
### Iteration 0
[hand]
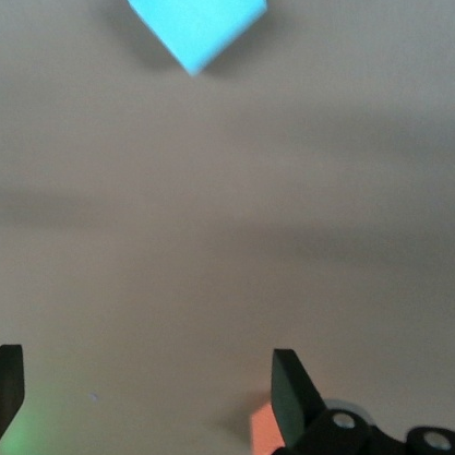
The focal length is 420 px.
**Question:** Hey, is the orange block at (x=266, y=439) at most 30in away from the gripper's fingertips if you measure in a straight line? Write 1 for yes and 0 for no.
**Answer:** 1


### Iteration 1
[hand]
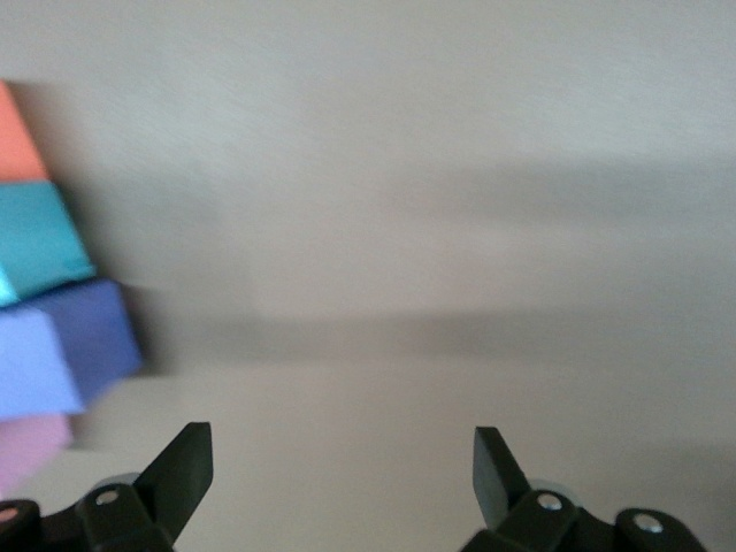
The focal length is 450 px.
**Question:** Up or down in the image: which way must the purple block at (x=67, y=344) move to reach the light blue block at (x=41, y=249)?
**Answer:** Up

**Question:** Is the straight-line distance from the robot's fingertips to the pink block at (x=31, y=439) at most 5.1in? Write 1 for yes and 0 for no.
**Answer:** 0


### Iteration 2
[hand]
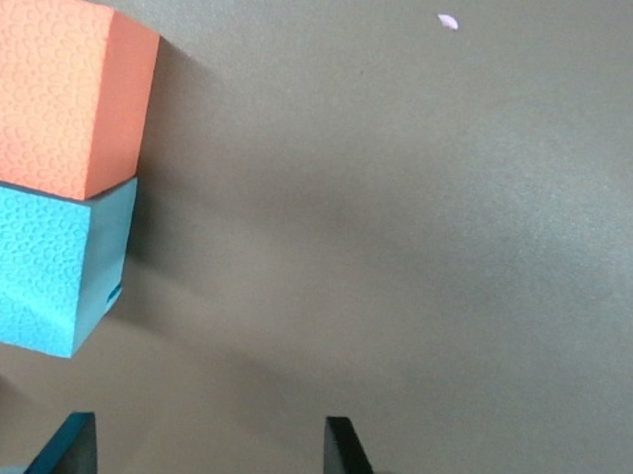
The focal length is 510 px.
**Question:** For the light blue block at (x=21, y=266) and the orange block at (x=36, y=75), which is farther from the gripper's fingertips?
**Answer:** The orange block

